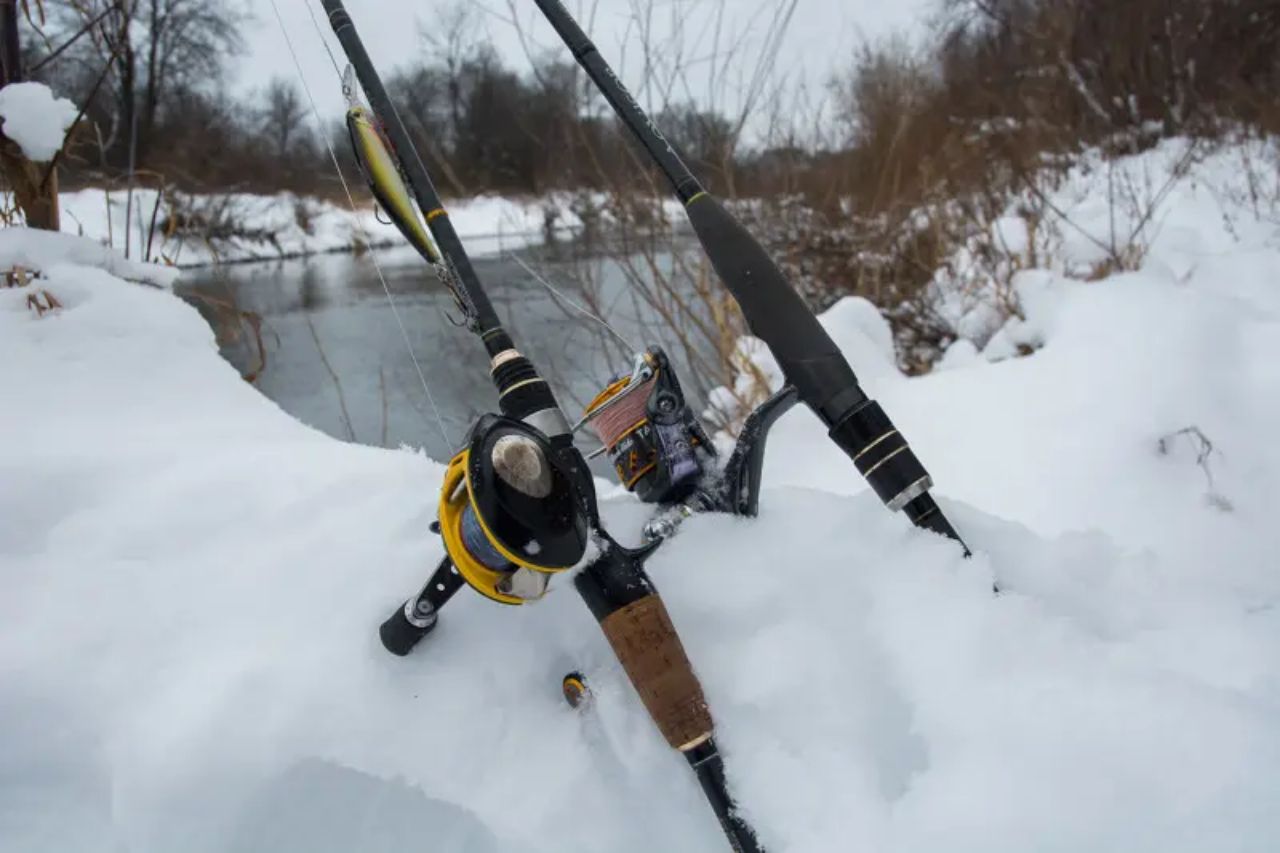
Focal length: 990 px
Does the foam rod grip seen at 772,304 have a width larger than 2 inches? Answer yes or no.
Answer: No
